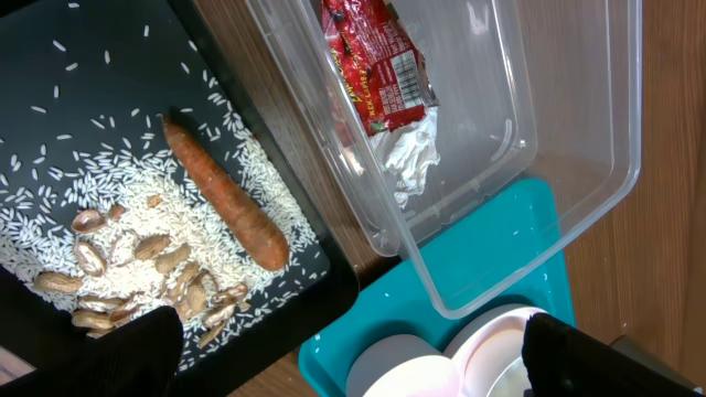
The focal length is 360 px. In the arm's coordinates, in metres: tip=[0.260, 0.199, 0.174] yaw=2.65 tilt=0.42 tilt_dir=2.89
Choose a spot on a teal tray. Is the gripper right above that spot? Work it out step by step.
Teal tray: at (393, 310)
Where the gripper would land: (251, 163)
Error right in the image ~ 0.123 m
Error up in the image ~ -0.162 m
Image right, in the arm's axes = (cos(yaw), sin(yaw)) = (cos(2.65), sin(2.65)) = (-0.882, 0.472)
Image up, in the arm's axes = (-sin(yaw), cos(yaw)) = (-0.472, -0.882)
Move = error right * image right + error up * image up = 0.123 * (-0.882, 0.472) + (-0.162) * (-0.472, -0.882) = (-0.032, 0.201) m
Goal = tip + move = (0.260, 0.199) + (-0.032, 0.201) = (0.228, 0.400) m
Distance to move = sqrt((-0.032)**2 + 0.201**2) = 0.204 m
Lined up (within 0.02 m)? 0.204 >= 0.02, so no
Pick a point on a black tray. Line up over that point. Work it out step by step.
Black tray: at (40, 336)
Where the gripper would land: (251, 163)
Error right in the image ~ -0.141 m
Error up in the image ~ -0.098 m
Image right, in the arm's axes = (cos(yaw), sin(yaw)) = (cos(2.65), sin(2.65)) = (-0.882, 0.472)
Image up, in the arm's axes = (-sin(yaw), cos(yaw)) = (-0.472, -0.882)
Move = error right * image right + error up * image up = -0.141 * (-0.882, 0.472) + (-0.098) * (-0.472, -0.882) = (0.171, 0.020) m
Goal = tip + move = (0.260, 0.199) + (0.171, 0.020) = (0.431, 0.219) m
Distance to move = sqrt(0.171**2 + 0.020**2) = 0.172 m
Lined up already (within 0.02 m)? 0.172 >= 0.02, so no
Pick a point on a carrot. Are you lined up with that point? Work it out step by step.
Carrot: at (254, 227)
Where the gripper would land: (251, 163)
Error right in the image ~ -0.004 m
Error up in the image ~ -0.039 m
Image right, in the arm's axes = (cos(yaw), sin(yaw)) = (cos(2.65), sin(2.65)) = (-0.882, 0.472)
Image up, in the arm's axes = (-sin(yaw), cos(yaw)) = (-0.472, -0.882)
Move = error right * image right + error up * image up = -0.004 * (-0.882, 0.472) + (-0.039) * (-0.472, -0.882) = (0.022, 0.033) m
Goal = tip + move = (0.260, 0.199) + (0.022, 0.033) = (0.282, 0.232) m
Distance to move = sqrt(0.022**2 + 0.033**2) = 0.040 m
Lined up (within 0.02 m)? 0.040 >= 0.02, so no
